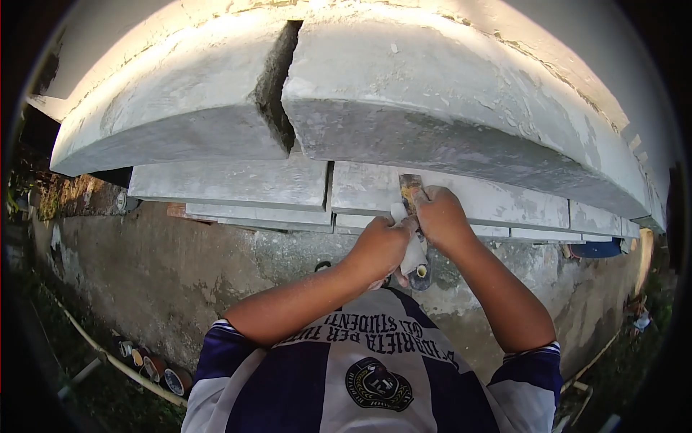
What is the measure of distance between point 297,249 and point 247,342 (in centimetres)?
118.4

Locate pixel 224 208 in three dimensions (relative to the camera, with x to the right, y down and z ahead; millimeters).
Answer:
(-394, -31, 638)

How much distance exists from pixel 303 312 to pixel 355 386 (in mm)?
117

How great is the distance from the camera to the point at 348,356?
214mm

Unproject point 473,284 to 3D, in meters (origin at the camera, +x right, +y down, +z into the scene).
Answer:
(0.170, 0.089, 0.253)

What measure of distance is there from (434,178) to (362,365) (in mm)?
310

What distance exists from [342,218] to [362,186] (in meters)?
0.283

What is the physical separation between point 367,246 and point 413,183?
153 millimetres

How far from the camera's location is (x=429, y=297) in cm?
138.5

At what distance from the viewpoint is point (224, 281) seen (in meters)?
1.431

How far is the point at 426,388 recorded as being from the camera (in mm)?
168

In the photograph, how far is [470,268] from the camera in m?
0.238

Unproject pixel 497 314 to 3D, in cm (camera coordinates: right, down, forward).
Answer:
(20.3, 12.9, 22.4)

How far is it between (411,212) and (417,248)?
74 millimetres

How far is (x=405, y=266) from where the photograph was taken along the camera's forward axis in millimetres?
254

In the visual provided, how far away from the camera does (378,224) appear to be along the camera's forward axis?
274 mm

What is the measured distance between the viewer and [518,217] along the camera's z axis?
35.2 cm

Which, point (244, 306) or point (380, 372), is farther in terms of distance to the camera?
point (244, 306)

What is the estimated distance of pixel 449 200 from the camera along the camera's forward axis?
10.68 inches
